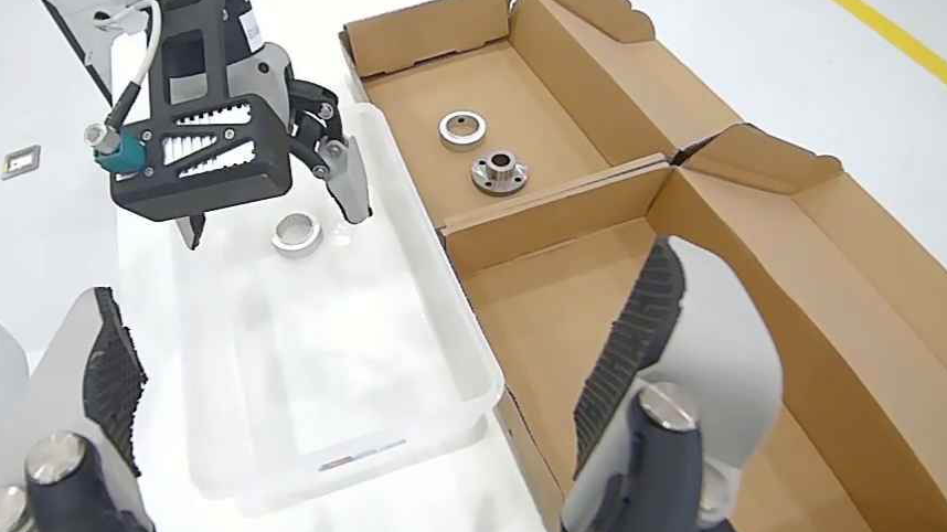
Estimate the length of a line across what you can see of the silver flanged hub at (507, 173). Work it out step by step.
True size ≈ 5.5 cm
Endpoints: (471, 173), (527, 173)
Apparent size = 527 − 471 = 56 px
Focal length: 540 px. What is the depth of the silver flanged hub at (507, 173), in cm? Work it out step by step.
Distance = focal length × true size / apparent size = 540 × 5.5 / 56 = 53.0 cm
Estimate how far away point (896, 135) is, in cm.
138.0
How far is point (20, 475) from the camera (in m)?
0.078
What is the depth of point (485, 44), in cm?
67.4
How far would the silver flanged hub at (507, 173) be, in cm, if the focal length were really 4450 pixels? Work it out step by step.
Distance = focal length × true size / apparent size = 4450 × 5.5 / 56 = 437.1 cm
